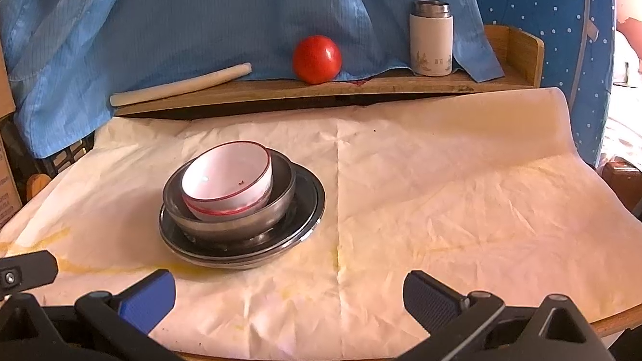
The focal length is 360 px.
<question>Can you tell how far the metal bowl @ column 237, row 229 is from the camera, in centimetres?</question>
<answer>30.0 cm.</answer>
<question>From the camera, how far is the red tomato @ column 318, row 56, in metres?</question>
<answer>0.479 m.</answer>
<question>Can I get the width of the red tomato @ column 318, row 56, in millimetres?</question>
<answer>70 mm.</answer>
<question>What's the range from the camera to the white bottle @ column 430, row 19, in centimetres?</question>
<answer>44.6 cm.</answer>
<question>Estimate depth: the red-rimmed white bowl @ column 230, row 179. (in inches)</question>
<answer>13.2 in.</answer>
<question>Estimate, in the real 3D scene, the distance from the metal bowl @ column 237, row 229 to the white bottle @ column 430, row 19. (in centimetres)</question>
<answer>39.5 cm.</answer>
